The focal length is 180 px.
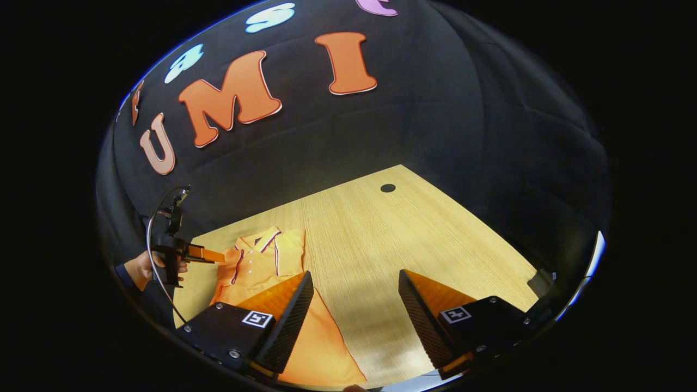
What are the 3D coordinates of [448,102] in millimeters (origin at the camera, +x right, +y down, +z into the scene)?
(361, -411, 468)

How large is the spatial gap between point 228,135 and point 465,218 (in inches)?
30.16

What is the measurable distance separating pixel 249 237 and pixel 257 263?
5.89 inches

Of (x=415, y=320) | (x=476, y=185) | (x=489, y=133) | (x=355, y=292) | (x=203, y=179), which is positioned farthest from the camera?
(x=476, y=185)

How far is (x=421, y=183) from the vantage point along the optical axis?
569 mm

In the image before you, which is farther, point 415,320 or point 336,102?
point 336,102

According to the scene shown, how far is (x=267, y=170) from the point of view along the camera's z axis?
0.574 meters

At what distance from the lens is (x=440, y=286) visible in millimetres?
102

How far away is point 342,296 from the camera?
296mm

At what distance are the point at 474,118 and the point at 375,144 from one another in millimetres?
411

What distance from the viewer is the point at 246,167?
1.775ft

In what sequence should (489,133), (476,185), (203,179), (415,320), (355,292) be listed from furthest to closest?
(476,185)
(203,179)
(489,133)
(355,292)
(415,320)

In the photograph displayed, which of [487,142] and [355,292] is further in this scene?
[487,142]

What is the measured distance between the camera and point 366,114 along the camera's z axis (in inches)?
21.01

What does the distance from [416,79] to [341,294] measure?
2.572 ft

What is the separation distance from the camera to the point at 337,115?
1.693 ft

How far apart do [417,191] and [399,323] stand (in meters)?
0.436

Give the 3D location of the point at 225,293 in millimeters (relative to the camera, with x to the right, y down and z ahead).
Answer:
(-339, 285, 318)

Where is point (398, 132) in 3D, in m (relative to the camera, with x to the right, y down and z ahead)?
(0.187, -0.299, 0.611)

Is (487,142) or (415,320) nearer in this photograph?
(415,320)

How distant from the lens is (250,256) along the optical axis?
436 millimetres

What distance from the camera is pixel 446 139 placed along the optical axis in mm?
574

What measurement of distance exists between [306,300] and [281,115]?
56.0 cm
